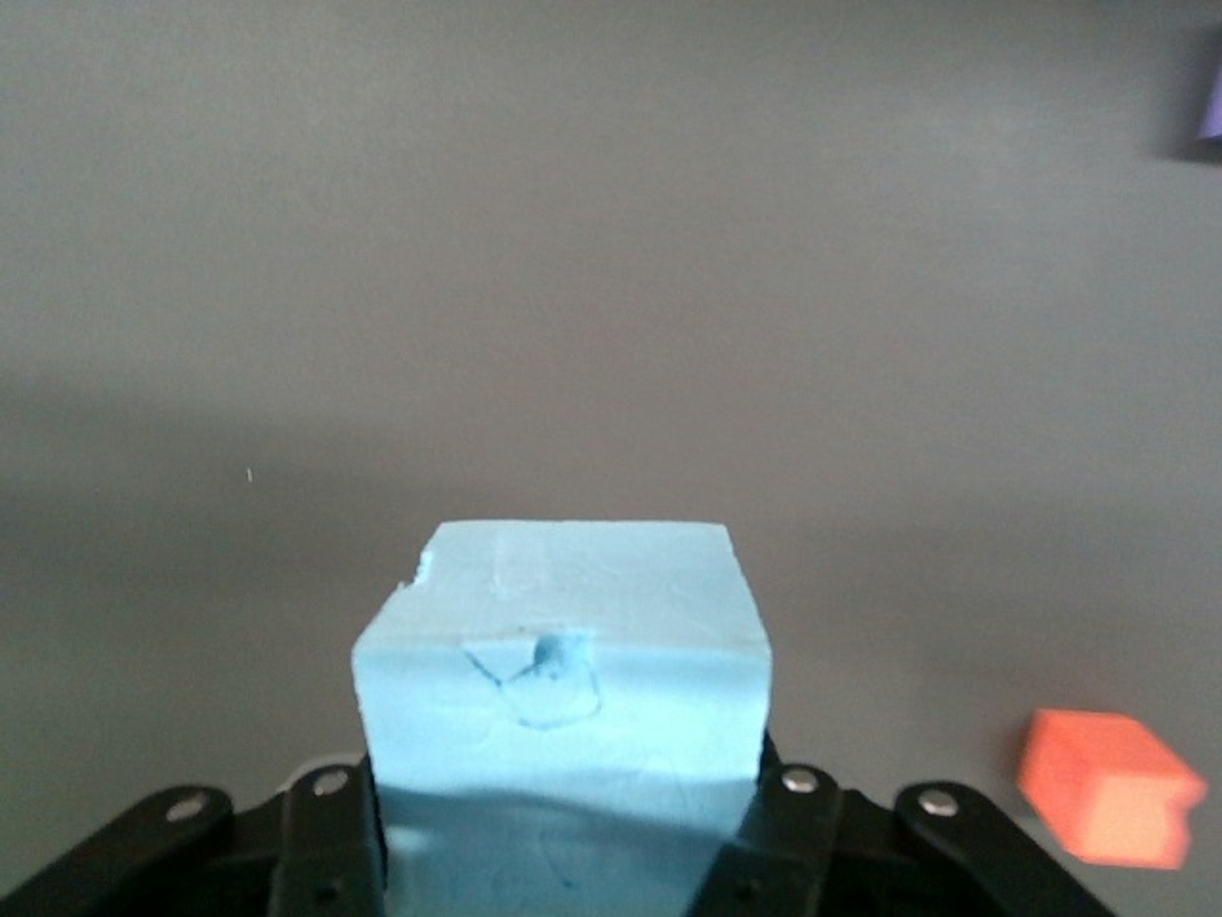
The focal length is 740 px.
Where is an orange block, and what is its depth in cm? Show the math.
Pixel: (1104, 784)
Endpoints: (1094, 862), (1128, 717)
Size in pixels = sqrt((1128 - 1094)^2 + (862 - 717)^2) = 149 px
Actual size: about 9.3 cm
Depth = focal length * actual size / size in pixels = 740 * 9.3 / 149 = 46.2 cm
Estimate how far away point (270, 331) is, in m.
0.43
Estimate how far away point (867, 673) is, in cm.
47.8
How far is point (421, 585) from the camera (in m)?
0.13
